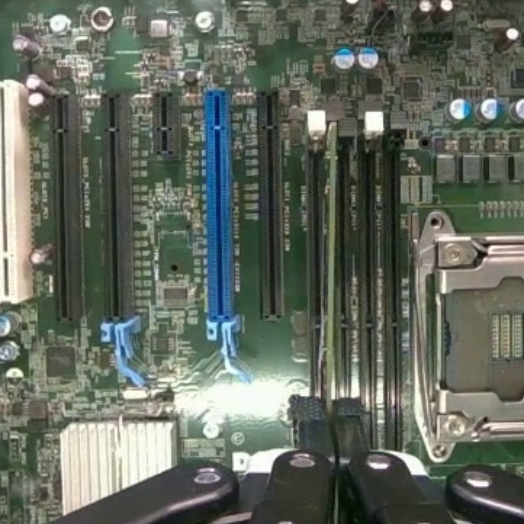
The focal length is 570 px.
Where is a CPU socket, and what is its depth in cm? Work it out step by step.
Position in the image: (511, 363)
Endpoints: (509, 235), (514, 438)
Size in the image = sqrt((514 - 509)^2 + (438 - 235)^2) = 203 px
Physical size ≈ 8.3 cm
Depth = focal length * physical size / size in the image = 570 * 8.3 / 203 = 23.3 cm
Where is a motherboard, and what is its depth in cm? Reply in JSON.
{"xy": [311, 185], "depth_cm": 23.1}
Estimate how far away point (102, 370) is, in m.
0.23
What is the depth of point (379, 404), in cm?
23.3
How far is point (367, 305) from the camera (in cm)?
23.2
